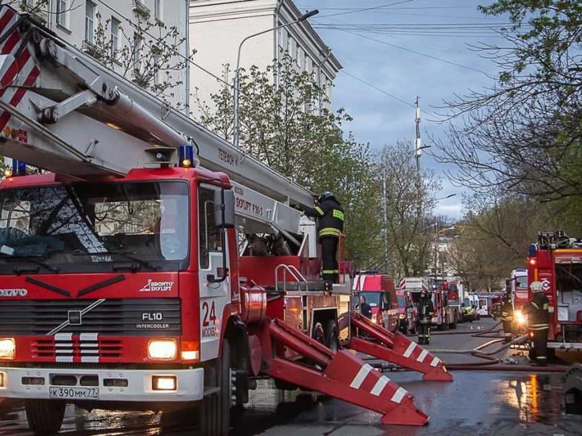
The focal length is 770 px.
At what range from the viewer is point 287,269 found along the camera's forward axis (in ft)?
38.9

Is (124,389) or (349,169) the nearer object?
(124,389)

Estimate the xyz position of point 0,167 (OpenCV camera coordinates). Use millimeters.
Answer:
(-5291, -929, 14062)

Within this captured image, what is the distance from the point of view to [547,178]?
1780 cm

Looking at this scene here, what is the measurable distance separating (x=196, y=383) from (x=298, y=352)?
2908 mm

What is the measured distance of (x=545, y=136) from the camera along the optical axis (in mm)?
15066

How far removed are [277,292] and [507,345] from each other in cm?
1442

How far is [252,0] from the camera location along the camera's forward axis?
50582mm

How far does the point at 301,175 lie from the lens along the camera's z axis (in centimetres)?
2912

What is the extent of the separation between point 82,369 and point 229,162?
13.7ft

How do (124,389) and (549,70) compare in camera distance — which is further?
(549,70)

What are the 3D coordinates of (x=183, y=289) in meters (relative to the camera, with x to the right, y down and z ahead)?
(-1.06, 0.71, 7.58)

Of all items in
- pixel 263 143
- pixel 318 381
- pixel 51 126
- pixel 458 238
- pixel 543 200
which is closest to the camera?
pixel 51 126

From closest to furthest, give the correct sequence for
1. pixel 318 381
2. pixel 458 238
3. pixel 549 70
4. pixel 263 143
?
pixel 318 381 → pixel 549 70 → pixel 263 143 → pixel 458 238

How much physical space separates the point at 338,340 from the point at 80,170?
22.6 feet

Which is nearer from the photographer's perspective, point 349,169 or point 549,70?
point 549,70

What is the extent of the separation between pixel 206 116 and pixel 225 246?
23.1 metres

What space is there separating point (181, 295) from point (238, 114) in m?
21.4

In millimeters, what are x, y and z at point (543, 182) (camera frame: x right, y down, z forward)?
(5167, -719, 15713)

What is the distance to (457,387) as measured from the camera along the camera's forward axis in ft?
45.0

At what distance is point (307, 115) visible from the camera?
2890cm

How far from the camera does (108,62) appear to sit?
18015mm

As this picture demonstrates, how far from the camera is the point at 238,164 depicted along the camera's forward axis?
1126cm
